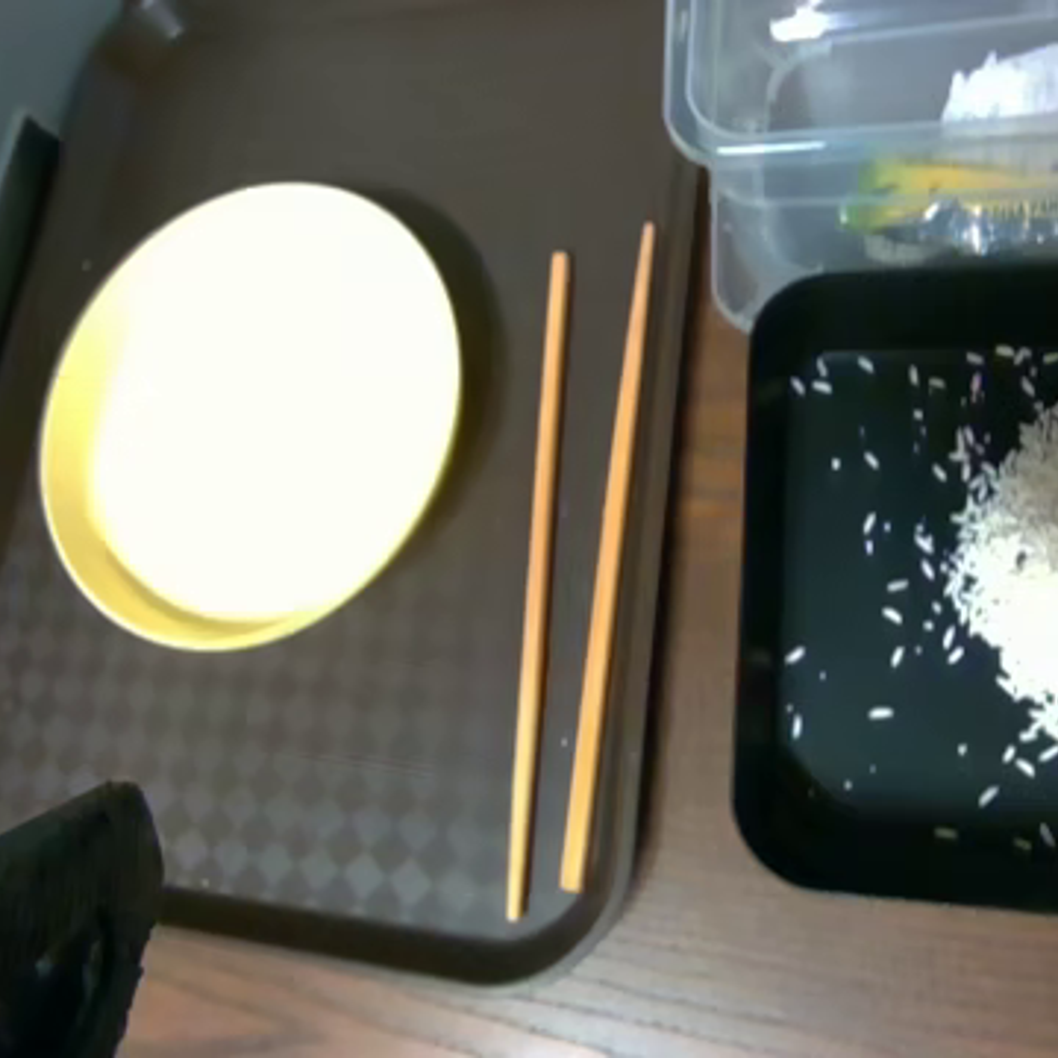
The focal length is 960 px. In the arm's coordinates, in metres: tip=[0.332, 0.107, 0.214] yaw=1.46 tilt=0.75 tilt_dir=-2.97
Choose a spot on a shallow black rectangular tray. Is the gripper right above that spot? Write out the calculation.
Shallow black rectangular tray: at (853, 783)
Going straight down, the gripper lands at: (789, 833)
Offset right in the picture ≈ 0.020 m
Offset up in the picture ≈ 0.015 m
Picture right, in the arm's axes = (cos(yaw), sin(yaw)) = (cos(1.46), sin(1.46)) = (0.111, 0.994)
Picture up, in the arm's axes = (-sin(yaw), cos(yaw)) = (-0.994, 0.111)
Move = offset right × picture right + offset up × picture up = 0.020 × (0.111, 0.994) + 0.015 × (-0.994, 0.111) = (-0.013, 0.022) m
New position = tip + move = (0.332, 0.107) + (-0.013, 0.022) = (0.319, 0.129) m
Distance to move = √((-0.013)² + 0.022²) = 0.026 m
Lined up (within 0.02 m)? 0.026 ≥ 0.02, so no
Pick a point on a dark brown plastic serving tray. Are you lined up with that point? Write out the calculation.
Dark brown plastic serving tray: at (312, 750)
Going straight down, the gripper lands at: (789, 833)
Offset right in the picture ≈ -0.170 m
Offset up in the picture ≈ 0.025 m
Picture right, in the arm's axes = (cos(yaw), sin(yaw)) = (cos(1.46), sin(1.46)) = (0.111, 0.994)
Picture up, in the arm's axes = (-sin(yaw), cos(yaw)) = (-0.994, 0.111)
Move = offset right × picture right + offset up × picture up = -0.170 × (0.111, 0.994) + 0.025 × (-0.994, 0.111) = (-0.044, -0.166) m
New position = tip + move = (0.332, 0.107) + (-0.044, -0.166) = (0.288, -0.059) m
Distance to move = √((-0.044)² + (-0.166)²) = 0.172 m
Lined up (within 0.02 m)? 0.172 ≥ 0.02, so no
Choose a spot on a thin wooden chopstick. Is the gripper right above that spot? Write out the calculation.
Thin wooden chopstick: at (595, 703)
Going straight down, the gripper lands at: (789, 833)
Offset right in the picture ≈ -0.062 m
Offset up in the picture ≈ 0.040 m
Picture right, in the arm's axes = (cos(yaw), sin(yaw)) = (cos(1.46), sin(1.46)) = (0.111, 0.994)
Picture up, in the arm's axes = (-sin(yaw), cos(yaw)) = (-0.994, 0.111)
Move = offset right × picture right + offset up × picture up = -0.062 × (0.111, 0.994) + 0.040 × (-0.994, 0.111) = (-0.047, -0.057) m
New position = tip + move = (0.332, 0.107) + (-0.047, -0.057) = (0.285, 0.050) m
Distance to move = √((-0.047)² + (-0.057)²) = 0.074 m
Lined up (within 0.02 m)? 0.074 ≥ 0.02, so no
